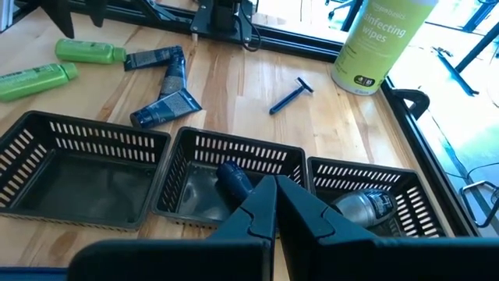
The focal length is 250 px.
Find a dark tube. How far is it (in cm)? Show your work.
Location: (177, 104)
Edges: (131, 121), (194, 98)
Span in the image = sqrt((194 - 131)^2 + (121 - 98)^2) = 67 px
Actual span ≈ 9.8 cm
Distance from the camera = focal length * actual span / span in the image = 250 * 9.8 / 67 = 36.6 cm
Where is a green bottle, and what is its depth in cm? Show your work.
Location: (23, 83)
Edges: (34, 68), (40, 92)
Span in the image = sqrt((40 - 34)^2 + (92 - 68)^2) = 25 px
Actual span ≈ 3.3 cm
Distance from the camera = focal length * actual span / span in the image = 250 * 3.3 / 25 = 33.0 cm
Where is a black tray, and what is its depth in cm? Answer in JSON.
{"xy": [80, 171], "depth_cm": 29.1}
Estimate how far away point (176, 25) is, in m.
0.516
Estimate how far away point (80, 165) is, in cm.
29.5
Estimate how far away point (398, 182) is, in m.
0.336
